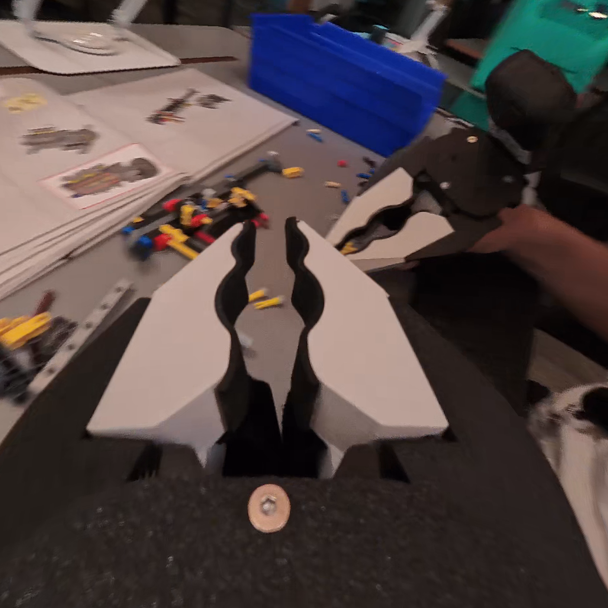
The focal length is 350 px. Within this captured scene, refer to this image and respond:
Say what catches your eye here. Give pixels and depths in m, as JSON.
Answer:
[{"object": "table", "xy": [278, 192], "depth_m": 0.372}]

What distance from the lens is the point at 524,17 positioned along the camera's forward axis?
3.253ft

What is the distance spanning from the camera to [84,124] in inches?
11.78

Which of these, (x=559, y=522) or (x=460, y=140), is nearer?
(x=559, y=522)

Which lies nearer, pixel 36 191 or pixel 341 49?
pixel 36 191

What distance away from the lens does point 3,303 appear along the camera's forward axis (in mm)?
198

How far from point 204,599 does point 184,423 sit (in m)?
0.027

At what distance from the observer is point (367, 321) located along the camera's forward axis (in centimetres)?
9.1

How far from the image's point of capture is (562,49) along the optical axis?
101.1 cm

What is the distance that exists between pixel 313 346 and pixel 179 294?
4.0 cm

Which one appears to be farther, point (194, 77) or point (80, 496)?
point (194, 77)

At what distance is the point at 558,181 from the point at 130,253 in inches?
39.08

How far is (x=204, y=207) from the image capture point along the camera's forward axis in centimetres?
27.2

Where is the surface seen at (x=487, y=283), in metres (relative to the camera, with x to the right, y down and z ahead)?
(0.174, -0.023, 0.351)

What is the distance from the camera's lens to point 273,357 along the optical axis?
24.2 centimetres

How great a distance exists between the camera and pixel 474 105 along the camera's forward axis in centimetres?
103.0

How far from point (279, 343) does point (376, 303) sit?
161mm

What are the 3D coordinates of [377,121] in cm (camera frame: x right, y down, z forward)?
(10.6, -26.8, 49.0)
